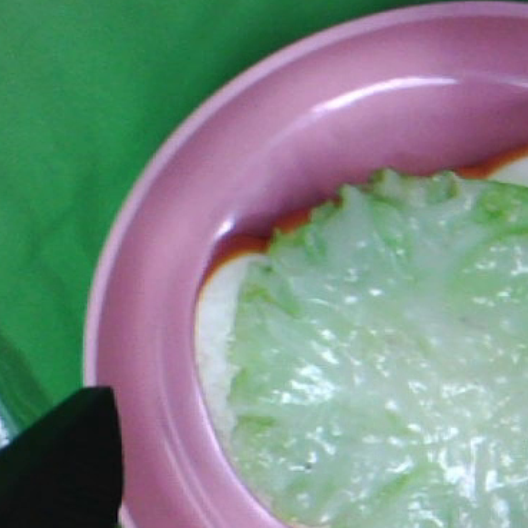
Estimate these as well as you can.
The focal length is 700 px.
How far is the plate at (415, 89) displaced sideways from the gripper fingers?
A) 0.025 m right B) 0.025 m left
Answer: A
As viewed from the wrist camera, by how much is the plate above or below the gripper's line?
A) 0.045 m up B) 0.045 m down
Answer: A
